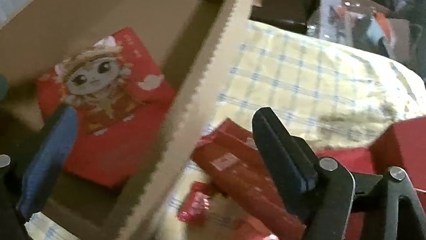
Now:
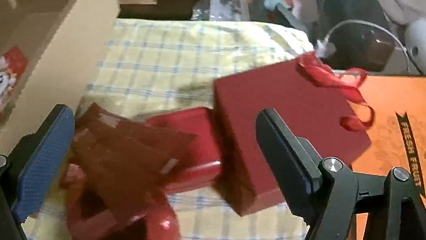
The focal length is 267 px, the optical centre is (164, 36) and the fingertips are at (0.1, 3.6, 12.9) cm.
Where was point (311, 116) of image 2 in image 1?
out of view
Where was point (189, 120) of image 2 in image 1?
[359, 160]
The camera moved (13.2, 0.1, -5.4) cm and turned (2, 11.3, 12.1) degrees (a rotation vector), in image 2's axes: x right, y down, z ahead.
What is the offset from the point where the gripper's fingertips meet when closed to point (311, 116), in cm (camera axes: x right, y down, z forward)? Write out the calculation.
Same point in image 1: out of view, so can't triangulate
Estimated depth ≈ 20.3 cm
Right of the camera ≈ 13.0 cm
Down from the camera ≈ 7.1 cm
From the fingertips = (right, down, depth) − fingertips = (13.0, 7.1, 20.3) − (0.1, 3.6, 12.9) = (12.9, 3.5, 7.4) cm
If I closed now, would that point be between the fingertips? no
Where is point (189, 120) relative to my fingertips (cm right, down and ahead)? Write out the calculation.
Same point in image 1: (359, 160)
Lens distortion: too large to triangulate
Estimated depth ≈ 25.7 cm
Right of the camera ≈ 2.5 cm
Down from the camera ≈ 8.4 cm
From the fingertips = (right, down, depth) − fingertips = (2.5, 8.4, 25.7) − (0.1, 3.6, 12.9) = (2.4, 4.8, 12.8) cm
If I closed now, would that point be between the fingertips? no
